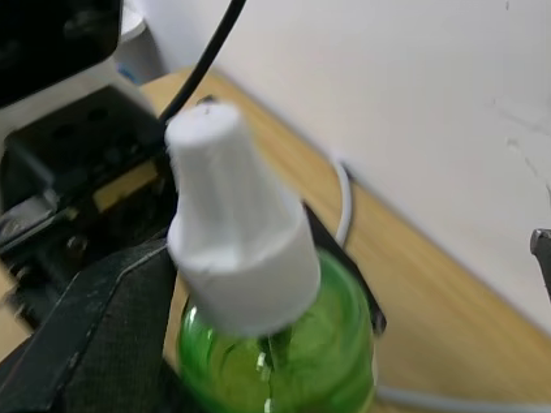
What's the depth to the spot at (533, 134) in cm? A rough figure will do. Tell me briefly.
The camera is 26cm from the spot at (533, 134).
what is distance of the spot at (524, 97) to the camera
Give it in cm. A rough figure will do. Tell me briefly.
25cm, roughly.
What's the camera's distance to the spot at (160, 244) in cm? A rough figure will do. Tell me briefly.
The depth is 10cm.
